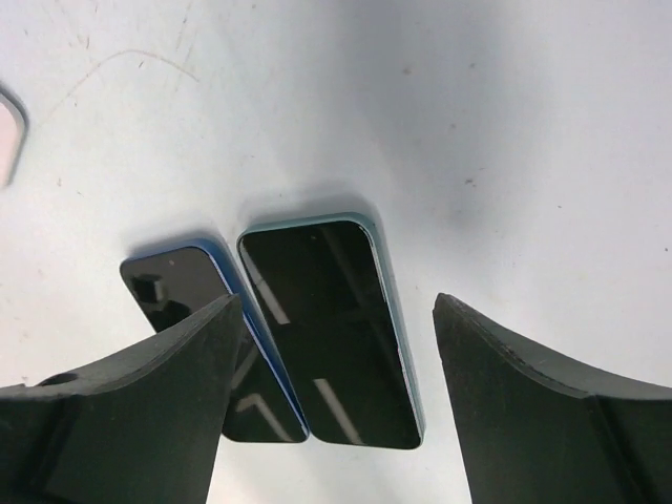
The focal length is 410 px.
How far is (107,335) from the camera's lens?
0.287 m

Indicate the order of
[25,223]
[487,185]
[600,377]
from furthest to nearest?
[25,223] → [487,185] → [600,377]

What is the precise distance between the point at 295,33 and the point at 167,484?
0.518 feet

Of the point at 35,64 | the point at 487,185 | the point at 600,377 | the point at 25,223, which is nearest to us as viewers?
the point at 600,377

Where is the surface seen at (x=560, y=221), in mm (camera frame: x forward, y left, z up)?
(165, -89, 14)

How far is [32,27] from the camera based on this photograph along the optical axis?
7.69 inches

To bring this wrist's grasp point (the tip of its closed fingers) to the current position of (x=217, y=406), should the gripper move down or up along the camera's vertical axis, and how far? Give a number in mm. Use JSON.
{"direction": "down", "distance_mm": 27}

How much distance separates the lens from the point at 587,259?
6.62 inches

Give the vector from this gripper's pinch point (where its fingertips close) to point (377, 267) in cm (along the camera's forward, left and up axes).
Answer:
(4.1, -1.8, 1.1)

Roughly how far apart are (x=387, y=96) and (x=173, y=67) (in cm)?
9.9

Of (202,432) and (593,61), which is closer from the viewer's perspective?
(202,432)

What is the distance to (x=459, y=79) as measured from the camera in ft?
0.502

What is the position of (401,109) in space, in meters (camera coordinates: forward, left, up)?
(0.164, -0.024, 0.058)

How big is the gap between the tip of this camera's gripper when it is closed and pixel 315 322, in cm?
7.1

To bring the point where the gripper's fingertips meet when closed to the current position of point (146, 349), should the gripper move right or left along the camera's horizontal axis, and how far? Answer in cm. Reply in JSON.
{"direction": "left", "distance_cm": 4.3}

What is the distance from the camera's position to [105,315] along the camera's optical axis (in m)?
0.277

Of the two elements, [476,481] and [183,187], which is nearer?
[476,481]

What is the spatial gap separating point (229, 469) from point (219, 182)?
23.7cm

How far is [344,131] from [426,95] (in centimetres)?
3.7

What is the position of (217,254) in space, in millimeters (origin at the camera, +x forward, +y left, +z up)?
(218, 65, 0)

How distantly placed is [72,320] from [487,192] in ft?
0.949

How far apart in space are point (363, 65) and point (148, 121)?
0.111 metres

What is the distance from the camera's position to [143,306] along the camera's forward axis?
249mm

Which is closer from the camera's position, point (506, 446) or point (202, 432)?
point (506, 446)

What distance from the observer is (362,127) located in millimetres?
171

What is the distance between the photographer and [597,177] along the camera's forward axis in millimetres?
154

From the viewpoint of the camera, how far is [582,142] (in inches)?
5.92
